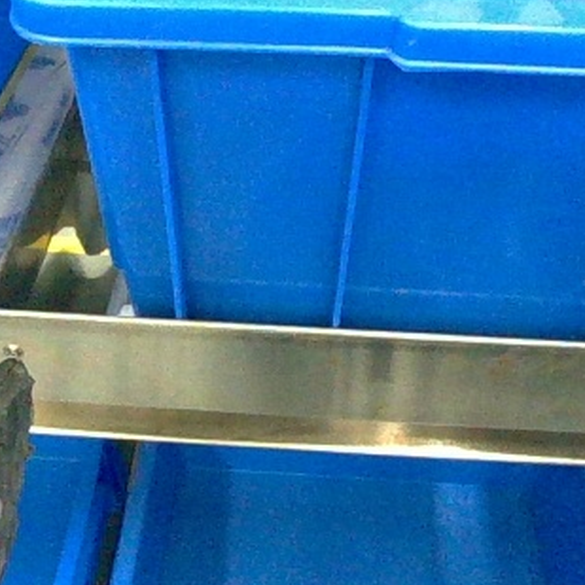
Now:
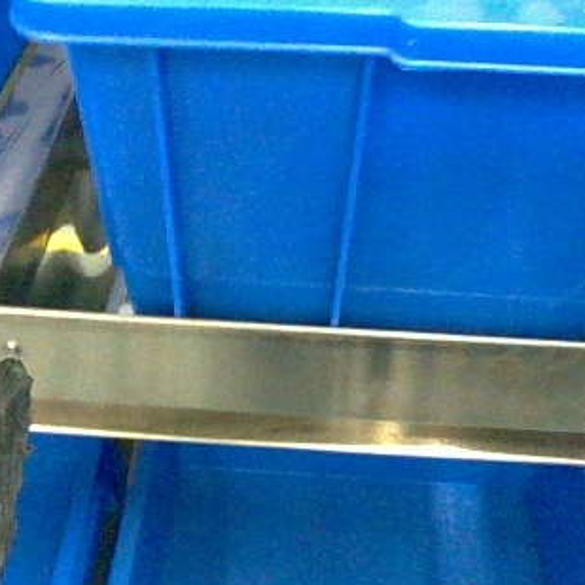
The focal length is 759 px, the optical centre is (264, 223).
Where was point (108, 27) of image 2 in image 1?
moved
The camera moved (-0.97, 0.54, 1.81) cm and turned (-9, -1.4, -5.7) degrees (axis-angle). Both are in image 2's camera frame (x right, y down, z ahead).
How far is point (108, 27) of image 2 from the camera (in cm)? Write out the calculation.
Same point in image 1: it moved, so can't triangulate
Estimated depth ≈ 21.5 cm
